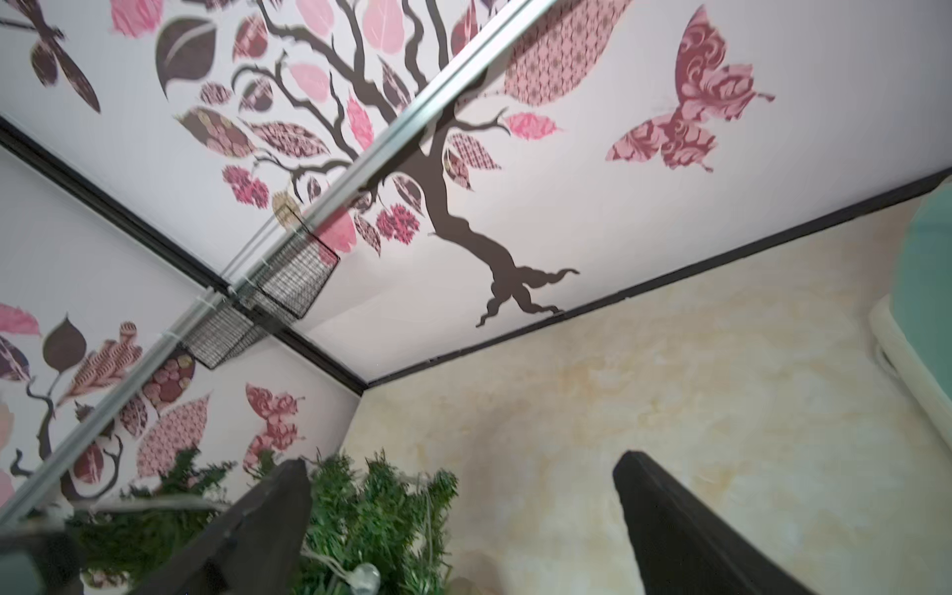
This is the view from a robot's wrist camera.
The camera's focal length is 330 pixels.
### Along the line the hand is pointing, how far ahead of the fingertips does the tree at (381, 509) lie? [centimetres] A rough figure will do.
12

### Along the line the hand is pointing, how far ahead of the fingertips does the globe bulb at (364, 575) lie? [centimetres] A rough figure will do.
7

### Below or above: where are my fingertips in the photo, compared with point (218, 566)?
Above

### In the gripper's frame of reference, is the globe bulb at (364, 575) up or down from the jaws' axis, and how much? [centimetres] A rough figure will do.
down: 20

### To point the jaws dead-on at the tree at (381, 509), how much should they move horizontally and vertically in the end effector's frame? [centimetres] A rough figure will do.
left: 7, then down: 20

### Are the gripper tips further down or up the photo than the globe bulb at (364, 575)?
Up

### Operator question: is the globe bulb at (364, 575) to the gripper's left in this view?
Yes

